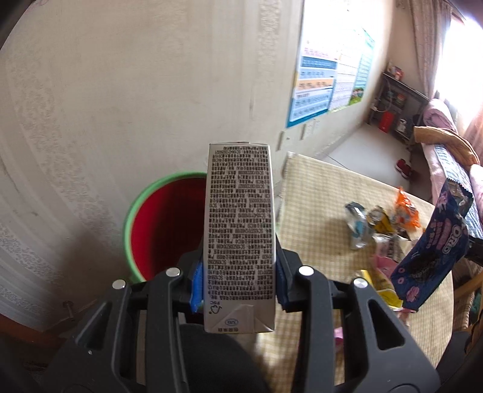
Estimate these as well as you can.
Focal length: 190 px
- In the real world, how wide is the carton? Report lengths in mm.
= 36
